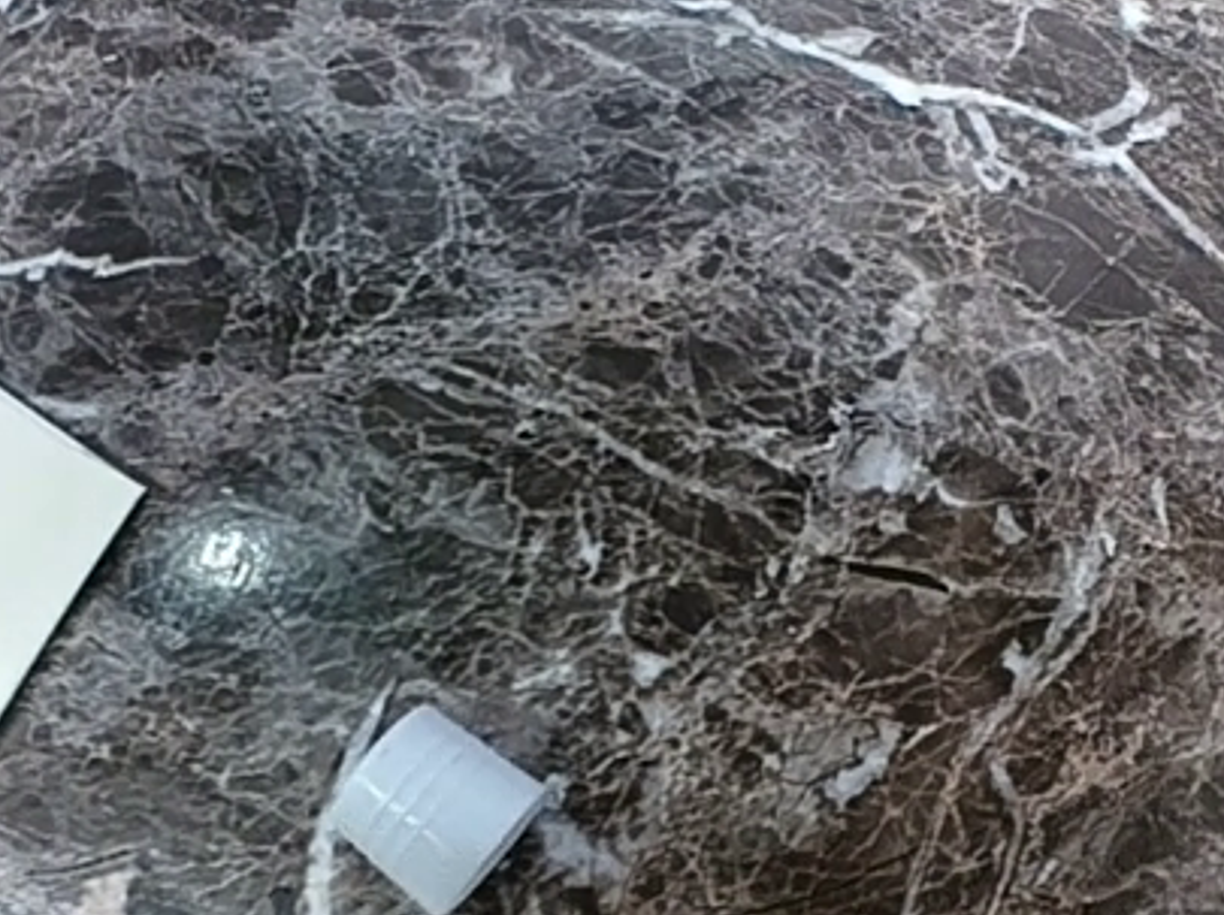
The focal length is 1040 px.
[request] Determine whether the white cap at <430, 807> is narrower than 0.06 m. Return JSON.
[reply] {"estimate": true}
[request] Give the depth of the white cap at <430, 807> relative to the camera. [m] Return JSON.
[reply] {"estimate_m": 0.153}
